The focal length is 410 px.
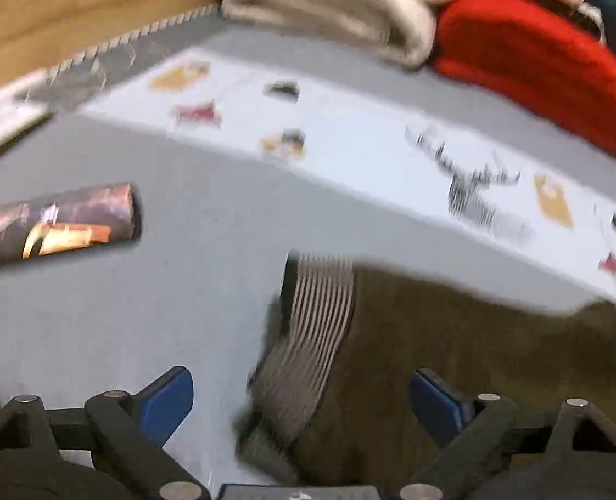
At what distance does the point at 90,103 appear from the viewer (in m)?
0.496

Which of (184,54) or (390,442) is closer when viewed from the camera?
(390,442)

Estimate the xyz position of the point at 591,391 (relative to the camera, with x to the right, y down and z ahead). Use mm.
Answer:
(251, 120, 280)

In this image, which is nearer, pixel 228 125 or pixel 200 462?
pixel 200 462

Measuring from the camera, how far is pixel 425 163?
52.1cm

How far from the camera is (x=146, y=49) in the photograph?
2.235 feet

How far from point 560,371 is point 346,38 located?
32.96 inches

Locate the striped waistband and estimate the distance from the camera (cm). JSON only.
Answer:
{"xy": [315, 326], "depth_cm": 23.3}

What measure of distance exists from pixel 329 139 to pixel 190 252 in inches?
10.50

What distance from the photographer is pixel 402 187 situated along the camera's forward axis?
0.467m

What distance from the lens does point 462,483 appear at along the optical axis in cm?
6.0

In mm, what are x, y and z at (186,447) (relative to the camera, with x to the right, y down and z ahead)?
(-73, 118, 217)

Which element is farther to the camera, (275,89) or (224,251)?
(275,89)

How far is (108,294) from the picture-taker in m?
0.289

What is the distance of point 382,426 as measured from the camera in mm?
207

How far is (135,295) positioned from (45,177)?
204 mm

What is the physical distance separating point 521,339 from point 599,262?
27.2 centimetres

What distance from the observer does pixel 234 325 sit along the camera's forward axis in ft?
0.956
